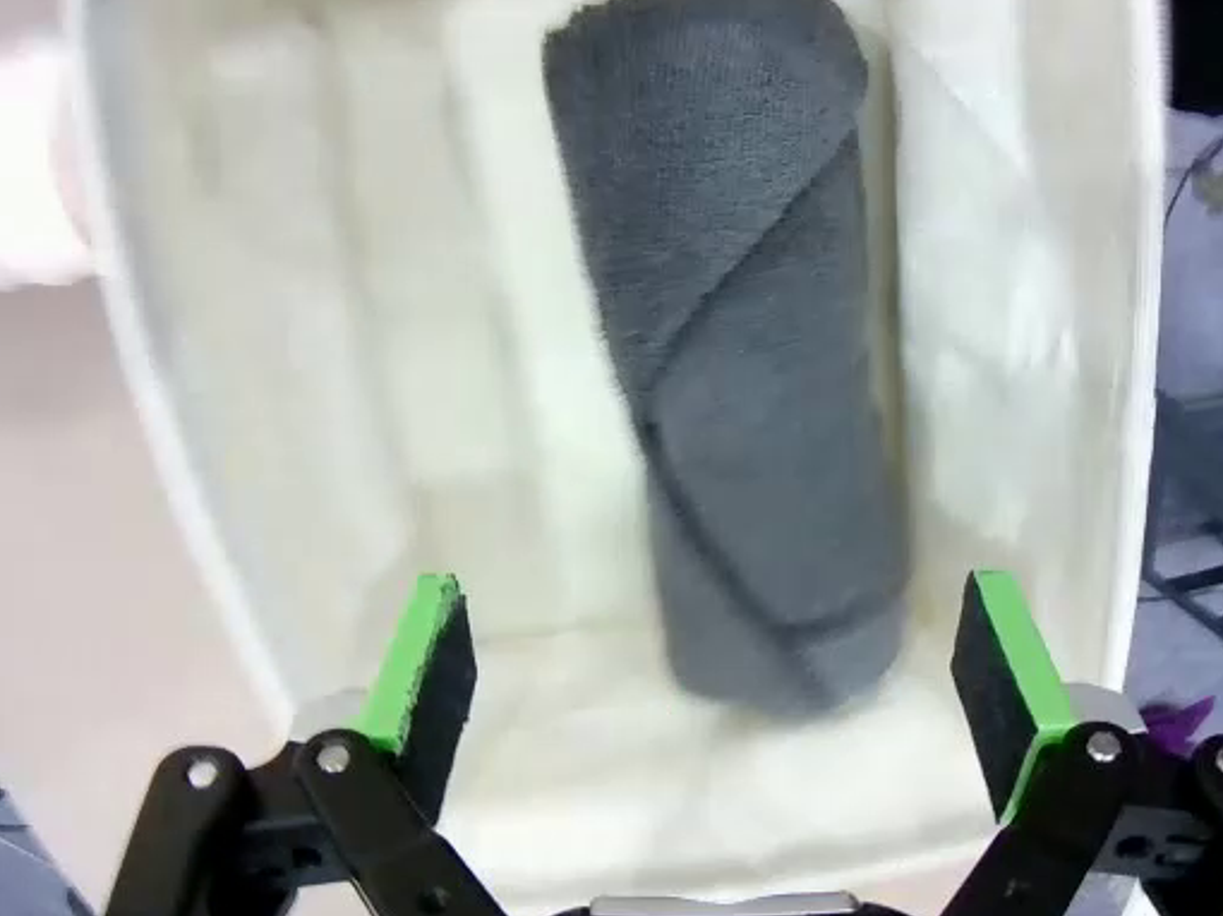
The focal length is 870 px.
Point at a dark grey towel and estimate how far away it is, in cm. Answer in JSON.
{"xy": [706, 99], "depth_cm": 19.1}
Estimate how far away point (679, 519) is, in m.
0.24
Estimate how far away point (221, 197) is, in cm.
19.7
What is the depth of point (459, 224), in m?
0.27
